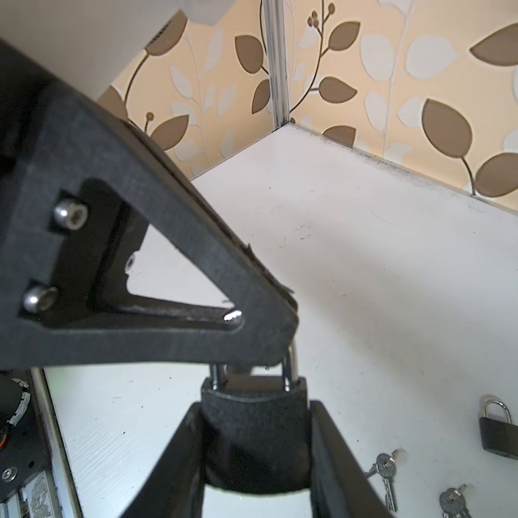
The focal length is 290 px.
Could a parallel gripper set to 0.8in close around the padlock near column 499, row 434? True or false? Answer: false
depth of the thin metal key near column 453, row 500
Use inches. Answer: 10.7in
